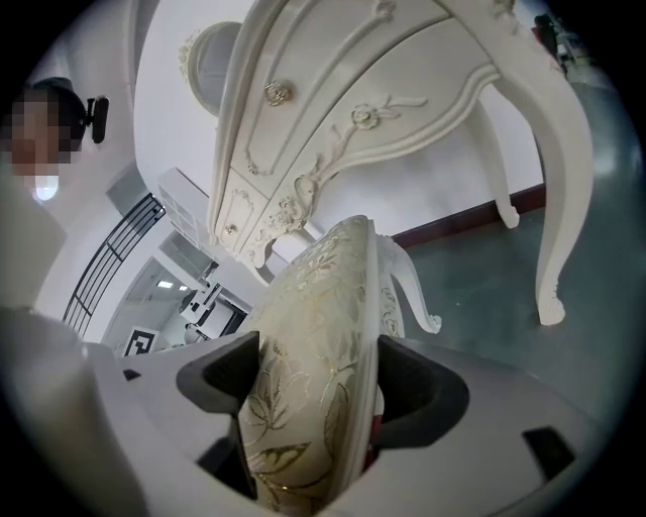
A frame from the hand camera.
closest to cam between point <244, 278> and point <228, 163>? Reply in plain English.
From the camera's viewpoint, the closer of point <244, 278> and point <228, 163> is point <228, 163>.
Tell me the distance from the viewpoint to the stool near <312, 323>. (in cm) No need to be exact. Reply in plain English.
Relative to the camera, the stool near <312, 323> sits at a depth of 8 cm.
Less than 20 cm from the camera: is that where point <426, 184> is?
no
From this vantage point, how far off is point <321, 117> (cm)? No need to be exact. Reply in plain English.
Relative to the camera, point <321, 117> sits at a depth of 14 cm.
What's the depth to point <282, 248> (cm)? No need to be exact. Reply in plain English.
The distance from the camera to point <282, 248> is 145 cm.
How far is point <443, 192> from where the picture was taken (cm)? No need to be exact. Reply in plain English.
The depth of point <443, 192> is 46 cm.
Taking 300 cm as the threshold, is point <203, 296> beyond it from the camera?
no
